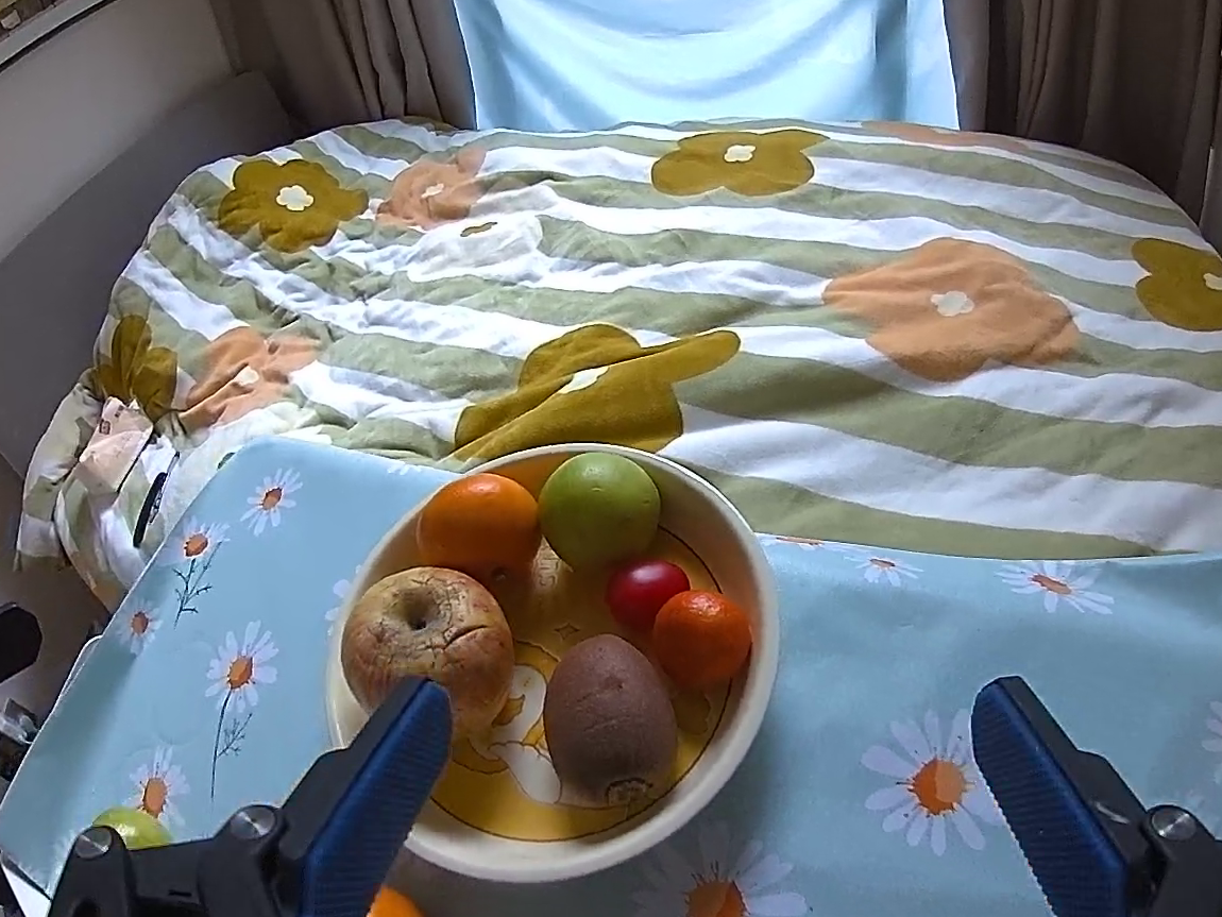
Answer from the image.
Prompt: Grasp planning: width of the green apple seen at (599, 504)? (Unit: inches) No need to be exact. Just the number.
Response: 2

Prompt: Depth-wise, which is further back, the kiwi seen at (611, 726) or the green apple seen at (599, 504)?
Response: green apple

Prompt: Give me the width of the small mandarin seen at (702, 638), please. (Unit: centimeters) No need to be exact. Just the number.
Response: 4

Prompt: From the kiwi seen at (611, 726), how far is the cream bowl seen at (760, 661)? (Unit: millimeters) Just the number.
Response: 59

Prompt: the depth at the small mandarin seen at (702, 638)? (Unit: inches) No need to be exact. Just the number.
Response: 9

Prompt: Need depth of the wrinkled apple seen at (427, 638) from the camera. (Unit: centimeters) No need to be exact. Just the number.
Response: 22

